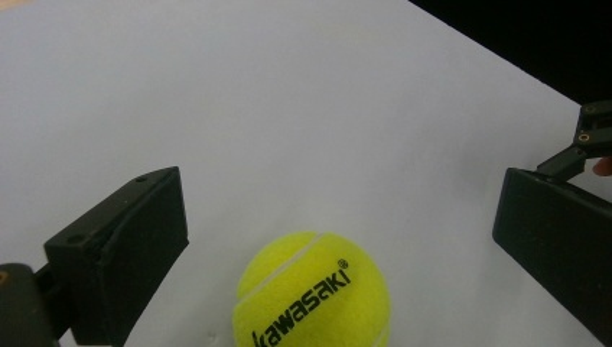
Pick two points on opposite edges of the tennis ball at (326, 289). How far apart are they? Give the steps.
Physical size ≈ 5.8 cm
Endpoints: (238, 289), (386, 289)
Apparent size = 386 − 238 = 148 px
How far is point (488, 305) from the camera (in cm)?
19.7
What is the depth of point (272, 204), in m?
0.194
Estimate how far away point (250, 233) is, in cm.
18.1
